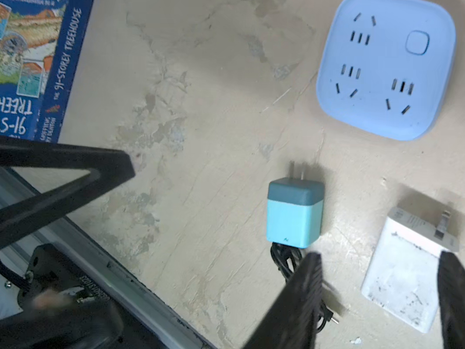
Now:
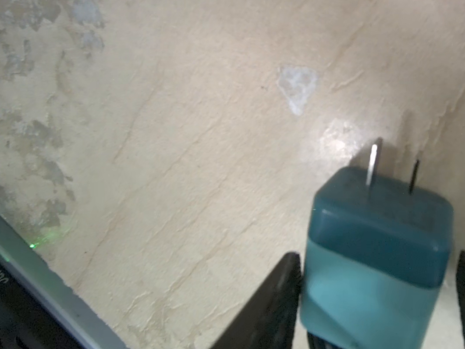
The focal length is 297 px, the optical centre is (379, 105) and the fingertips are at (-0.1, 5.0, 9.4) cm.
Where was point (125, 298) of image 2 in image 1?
[182, 284]
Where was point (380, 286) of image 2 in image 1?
[290, 209]
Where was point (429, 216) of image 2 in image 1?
[307, 184]
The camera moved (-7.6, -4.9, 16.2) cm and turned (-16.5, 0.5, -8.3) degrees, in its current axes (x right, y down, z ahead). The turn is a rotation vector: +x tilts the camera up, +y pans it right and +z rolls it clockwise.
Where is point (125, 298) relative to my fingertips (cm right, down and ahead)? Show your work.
Same point in image 1: (182, 284)
Lens distortion: small
With the camera's turn undone = (182, 284) rotated by (16.5, -0.5, 8.3) degrees = (183, 157)
Parallax in y = 157 - 298 = -141 px
Pixels from centre = 157 - 105 = 52 px
Depth = (focal length * move down - pixels from centre * move ahead) / parallax = (297 * (-4.9) - 52 * 16.2) / (-141) = (-1455.3 - 842.4) / (-141) = -2297.7 / (-141) = 16.3 cm
Right of the camera ~ -14.0 cm
Down from the camera ~ 10.0 cm
From the fingertips = (right, down, depth) - fingertips = (-14.0, 10.0, 16.3) - (-0.1, 5.0, 9.4) = (-13.9, 5.0, 6.9) cm
If I closed now, would that point be between the fingertips? no
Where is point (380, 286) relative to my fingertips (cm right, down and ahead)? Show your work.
Same point in image 1: (290, 209)
Lens distortion: small
With the camera's turn undone = (290, 209) rotated by (16.5, -0.5, 8.3) degrees = (284, 107)
Parallax in y = 107 - 286 = -179 px
Pixels from centre = 107 - 105 = 2 px
Depth = (focal length * move down - pixels from centre * move ahead) / parallax = (297 * (-4.9) - 2 * 16.2) / (-179) = (-1455.3 - 32.4) / (-179) = -1487.7 / (-179) = 8.3 cm
Right of the camera ~ 0.0 cm
Down from the camera ~ 4.8 cm
From the fingertips = (right, down, depth) - fingertips = (0.0, 4.8, 8.3) - (-0.1, 5.0, 9.4) = (0.1, -0.2, -1.1) cm
If I closed now, would that point be between the fingertips? yes
